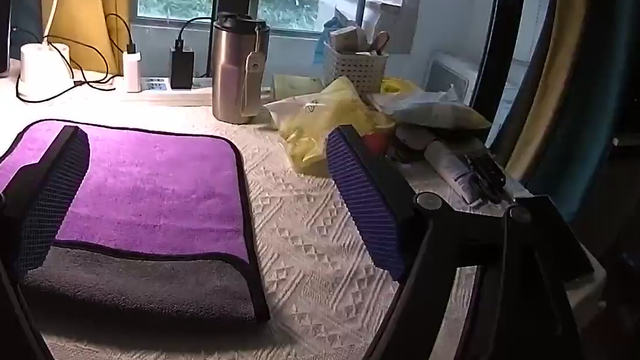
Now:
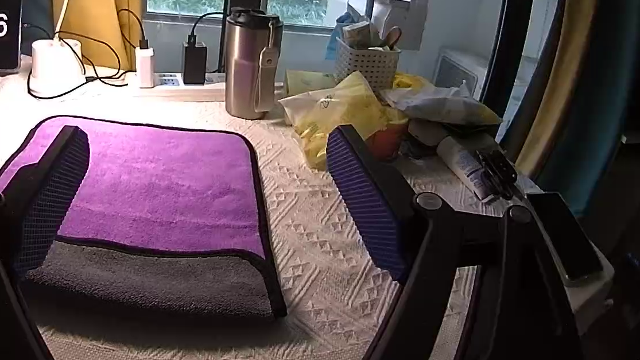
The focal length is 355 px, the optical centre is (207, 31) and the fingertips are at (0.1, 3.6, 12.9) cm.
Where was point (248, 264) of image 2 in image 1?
[231, 268]
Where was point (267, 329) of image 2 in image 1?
[249, 333]
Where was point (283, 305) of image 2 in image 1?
[267, 309]
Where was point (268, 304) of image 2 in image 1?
[250, 308]
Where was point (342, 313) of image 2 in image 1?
[326, 317]
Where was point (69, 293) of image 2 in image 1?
[52, 294]
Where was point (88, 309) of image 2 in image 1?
[70, 311]
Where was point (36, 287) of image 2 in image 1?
[25, 288]
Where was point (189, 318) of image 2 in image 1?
[170, 321]
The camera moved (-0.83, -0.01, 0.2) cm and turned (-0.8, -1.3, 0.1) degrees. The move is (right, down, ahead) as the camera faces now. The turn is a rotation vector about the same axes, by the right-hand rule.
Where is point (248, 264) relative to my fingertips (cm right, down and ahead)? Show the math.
Match in image 1: (231, 268)
Lens distortion: too large to triangulate
Depth ≈ 25.0 cm
Right of the camera ≈ 3.4 cm
Down from the camera ≈ 19.7 cm
Offset = (right, down, depth) - fingertips = (3.4, 19.7, 25.0) - (0.1, 3.6, 12.9) = (3.3, 16.1, 12.1) cm
Would closing now pinch that exact spot? no
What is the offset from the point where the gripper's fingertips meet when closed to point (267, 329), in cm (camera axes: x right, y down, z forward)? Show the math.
Match in image 1: (249, 333)
Lens distortion: too large to triangulate
Depth ≈ 19.2 cm
Right of the camera ≈ 4.4 cm
Down from the camera ≈ 22.4 cm
Offset = (right, down, depth) - fingertips = (4.4, 22.4, 19.2) - (0.1, 3.6, 12.9) = (4.3, 18.8, 6.3) cm
Would closing now pinch that exact spot? no
